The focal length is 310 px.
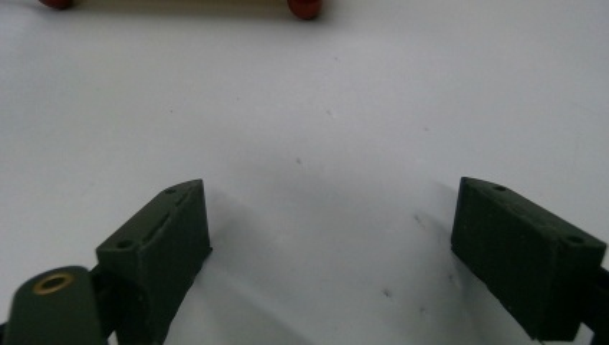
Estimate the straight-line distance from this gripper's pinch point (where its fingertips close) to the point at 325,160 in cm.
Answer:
1.1

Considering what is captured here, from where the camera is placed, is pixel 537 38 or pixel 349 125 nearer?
pixel 349 125

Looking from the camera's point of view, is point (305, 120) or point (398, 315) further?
point (305, 120)

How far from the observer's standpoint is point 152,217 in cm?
6.6

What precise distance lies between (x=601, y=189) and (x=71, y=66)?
21.9 centimetres

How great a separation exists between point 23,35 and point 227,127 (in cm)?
11.9

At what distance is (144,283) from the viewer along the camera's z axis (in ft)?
0.186

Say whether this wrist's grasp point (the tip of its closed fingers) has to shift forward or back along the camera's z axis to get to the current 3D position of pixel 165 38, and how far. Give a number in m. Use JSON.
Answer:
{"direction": "forward", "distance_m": 0.036}

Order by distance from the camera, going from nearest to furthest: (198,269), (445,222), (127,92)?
(198,269)
(445,222)
(127,92)

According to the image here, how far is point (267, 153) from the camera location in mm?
115

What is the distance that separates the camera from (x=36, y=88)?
0.130 m

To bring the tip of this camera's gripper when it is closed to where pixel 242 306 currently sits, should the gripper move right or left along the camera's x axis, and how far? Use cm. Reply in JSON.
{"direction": "left", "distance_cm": 2.6}

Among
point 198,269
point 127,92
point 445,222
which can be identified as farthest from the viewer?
point 127,92

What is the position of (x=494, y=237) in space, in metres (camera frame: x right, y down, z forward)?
(0.045, 0.015, 0.072)

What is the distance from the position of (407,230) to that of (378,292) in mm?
23

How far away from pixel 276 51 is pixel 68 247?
11.0 centimetres

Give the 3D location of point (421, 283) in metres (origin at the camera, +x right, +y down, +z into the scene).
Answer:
(0.036, 0.034, 0.094)

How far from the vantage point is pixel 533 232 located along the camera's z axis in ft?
0.204

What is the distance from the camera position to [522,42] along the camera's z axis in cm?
15.3

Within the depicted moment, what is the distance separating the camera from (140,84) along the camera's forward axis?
0.132 metres

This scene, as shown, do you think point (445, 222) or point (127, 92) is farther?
point (127, 92)

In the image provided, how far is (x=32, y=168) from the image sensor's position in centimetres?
10.9

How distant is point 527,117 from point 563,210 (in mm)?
42

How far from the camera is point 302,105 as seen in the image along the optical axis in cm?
12.6

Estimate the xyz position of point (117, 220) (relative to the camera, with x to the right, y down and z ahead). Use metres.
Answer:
(-0.058, 0.015, 0.096)

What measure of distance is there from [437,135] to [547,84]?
2.57 inches

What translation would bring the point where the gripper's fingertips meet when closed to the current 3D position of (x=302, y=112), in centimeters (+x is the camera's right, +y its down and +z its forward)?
(-0.9, -3.0, 1.2)
